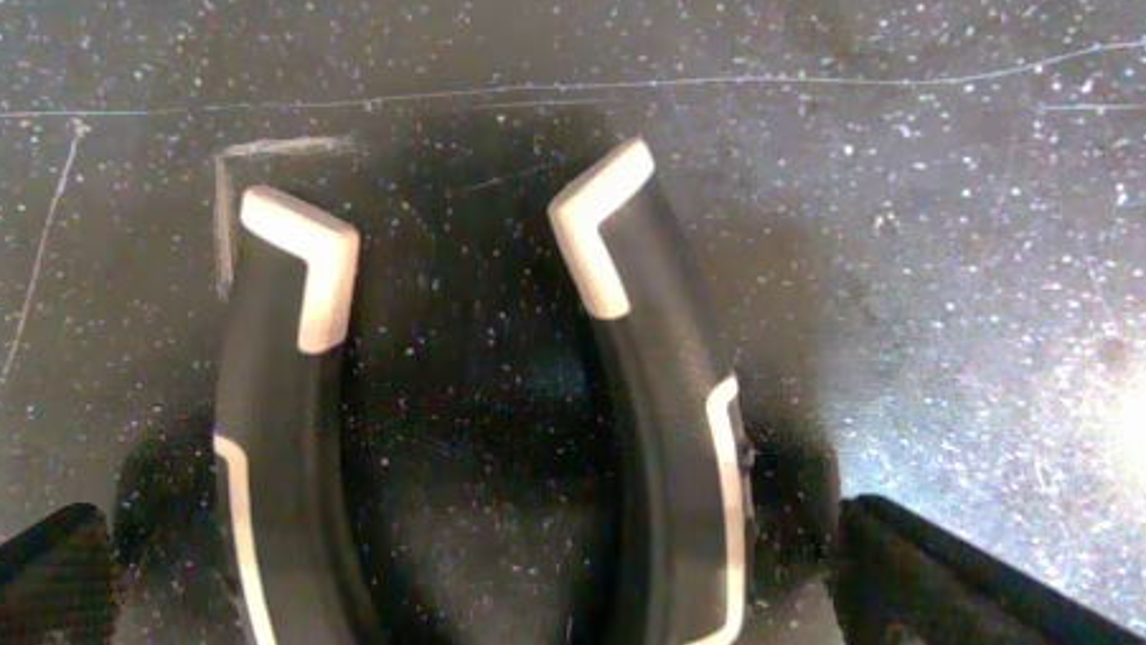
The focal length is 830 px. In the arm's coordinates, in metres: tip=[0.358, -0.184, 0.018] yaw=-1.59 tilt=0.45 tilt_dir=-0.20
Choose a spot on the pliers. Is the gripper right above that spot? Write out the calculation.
Pliers: pixel (283, 425)
Going straight down, the gripper lands at: (457, 545)
Error right in the image: about -0.019 m
Error up in the image: about 0.018 m
Image right, in the arm's axes = (cos(yaw), sin(yaw)) = (cos(-1.59), sin(-1.59)) = (-0.019, -1.000)
Image up, in the arm's axes = (-sin(yaw), cos(yaw)) = (1.000, -0.019)
Move = error right * image right + error up * image up = -0.019 * (-0.019, -1.000) + 0.018 * (1.000, -0.019) = (0.018, 0.019) m
New position = tip + move = (0.358, -0.184) + (0.018, 0.019) = (0.376, -0.165) m
Length of the move = sqrt(0.018^2 + 0.019^2) = 0.026 m
Lined up (within 0.02 m)? 0.026 >= 0.02, so no
